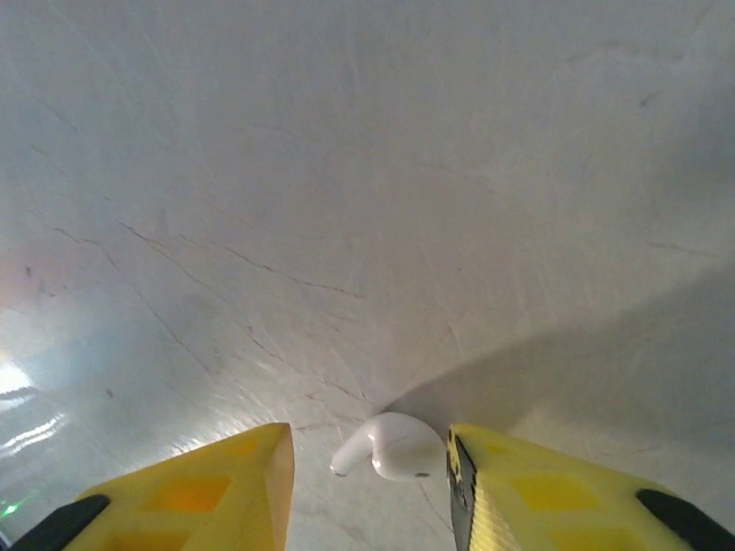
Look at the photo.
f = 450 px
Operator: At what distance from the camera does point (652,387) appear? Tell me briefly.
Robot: It's 79 mm away.
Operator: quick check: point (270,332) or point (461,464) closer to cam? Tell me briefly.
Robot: I'd say point (461,464).
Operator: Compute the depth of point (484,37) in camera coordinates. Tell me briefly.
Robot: Somewhere near 78 mm.
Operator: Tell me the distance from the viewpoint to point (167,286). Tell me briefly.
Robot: About 139 mm.
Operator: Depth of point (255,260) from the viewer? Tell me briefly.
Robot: I'd estimate 118 mm.
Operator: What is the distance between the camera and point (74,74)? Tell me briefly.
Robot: The depth is 136 mm.
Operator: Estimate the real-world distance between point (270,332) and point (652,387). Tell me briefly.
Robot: Approximately 87 mm.
